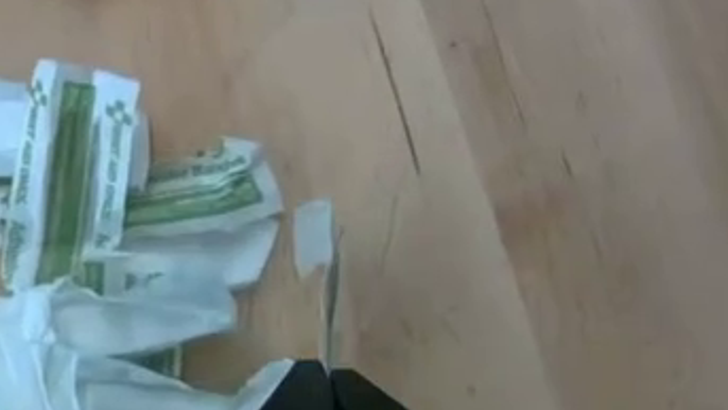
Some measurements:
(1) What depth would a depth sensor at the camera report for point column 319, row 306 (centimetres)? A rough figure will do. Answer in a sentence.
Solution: The camera depth at point column 319, row 306 is 14 centimetres.
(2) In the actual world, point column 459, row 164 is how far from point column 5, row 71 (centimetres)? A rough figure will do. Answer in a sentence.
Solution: The actual distance between point column 459, row 164 and point column 5, row 71 is close to 10 centimetres.
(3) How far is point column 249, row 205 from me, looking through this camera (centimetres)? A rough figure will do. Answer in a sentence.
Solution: The camera's distance to point column 249, row 205 comes out to 13 centimetres.
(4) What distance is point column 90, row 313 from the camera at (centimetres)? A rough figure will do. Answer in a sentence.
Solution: The camera is separated from point column 90, row 313 by 12 centimetres.
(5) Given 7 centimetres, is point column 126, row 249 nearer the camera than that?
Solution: No
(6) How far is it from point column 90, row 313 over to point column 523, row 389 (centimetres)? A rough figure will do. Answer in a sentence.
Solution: Going straight from point column 90, row 313 to point column 523, row 389 covers 9 centimetres.
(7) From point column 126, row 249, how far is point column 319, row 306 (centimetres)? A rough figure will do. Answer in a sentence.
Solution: Taking depth into account, point column 126, row 249 and point column 319, row 306 are 4 centimetres apart.
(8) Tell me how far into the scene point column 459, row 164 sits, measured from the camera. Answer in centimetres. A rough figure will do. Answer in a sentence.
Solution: Point column 459, row 164 has a depth from the camera of 15 centimetres.
